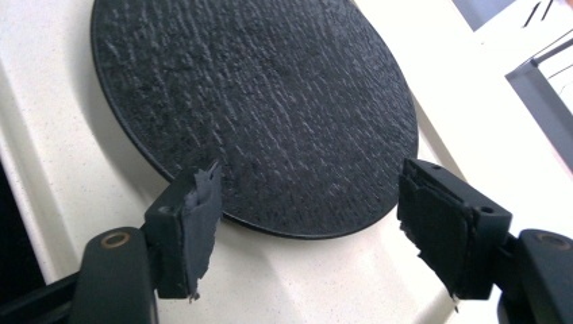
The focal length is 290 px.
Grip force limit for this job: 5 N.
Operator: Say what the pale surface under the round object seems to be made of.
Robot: Speckled stone or hard plastic
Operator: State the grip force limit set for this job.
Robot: 5 N
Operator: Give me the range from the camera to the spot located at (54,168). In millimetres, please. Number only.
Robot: 124
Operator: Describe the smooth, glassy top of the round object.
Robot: The top of the round object is not smooth and glassy; it is rough and streaked.
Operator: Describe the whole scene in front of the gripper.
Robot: A round black plate with a rough, streaky texture lies on a pale, speckled surface with raised edges. Two dark gripper fingers with worn, ragged pads reach in from the bottom corners. Part of a brighter background with grey and dark shapes shows at the upper right.
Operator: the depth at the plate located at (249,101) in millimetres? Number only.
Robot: 175
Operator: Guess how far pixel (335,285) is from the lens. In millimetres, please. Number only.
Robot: 163
